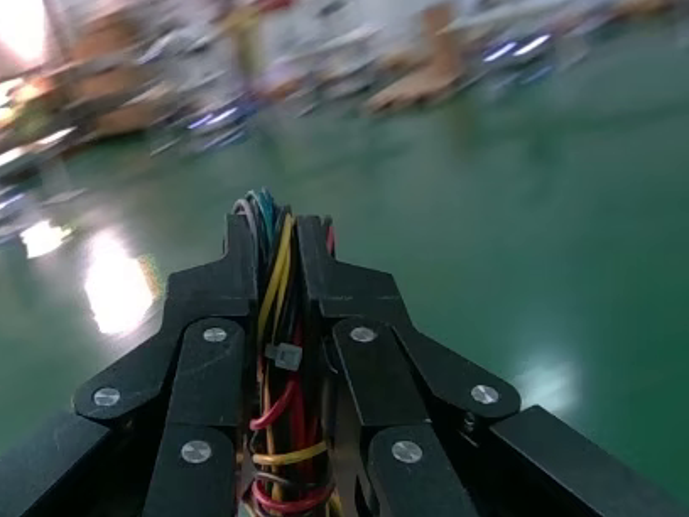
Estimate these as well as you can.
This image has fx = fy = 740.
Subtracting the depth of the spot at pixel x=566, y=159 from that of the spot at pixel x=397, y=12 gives 2.22 m.
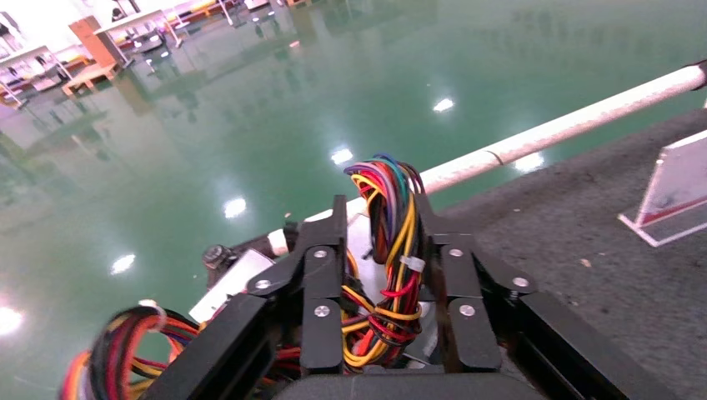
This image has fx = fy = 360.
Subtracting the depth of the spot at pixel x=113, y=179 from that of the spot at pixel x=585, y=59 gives -0.47 m.
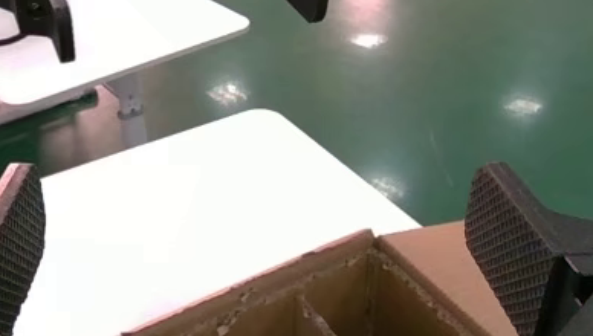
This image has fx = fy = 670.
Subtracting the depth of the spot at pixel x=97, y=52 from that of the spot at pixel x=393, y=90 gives 1.12 m.
